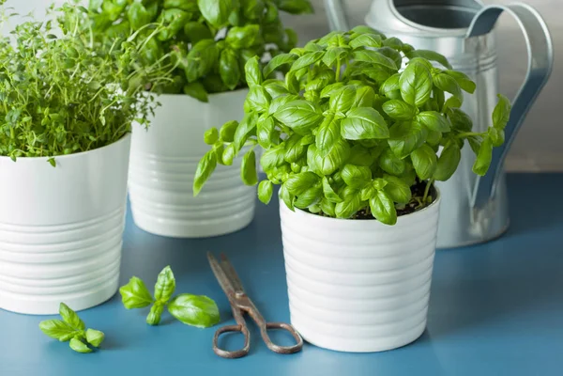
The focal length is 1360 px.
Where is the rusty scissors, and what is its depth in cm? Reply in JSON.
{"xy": [243, 307], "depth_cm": 113.1}
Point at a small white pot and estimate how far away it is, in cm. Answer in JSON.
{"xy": [358, 277], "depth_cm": 105.2}
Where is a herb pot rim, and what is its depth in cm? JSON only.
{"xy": [370, 220], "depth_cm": 103.6}
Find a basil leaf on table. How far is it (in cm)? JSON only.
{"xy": [194, 310], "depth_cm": 111.8}
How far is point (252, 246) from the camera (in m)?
1.293
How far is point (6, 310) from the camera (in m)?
1.166
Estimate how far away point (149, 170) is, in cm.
130.3
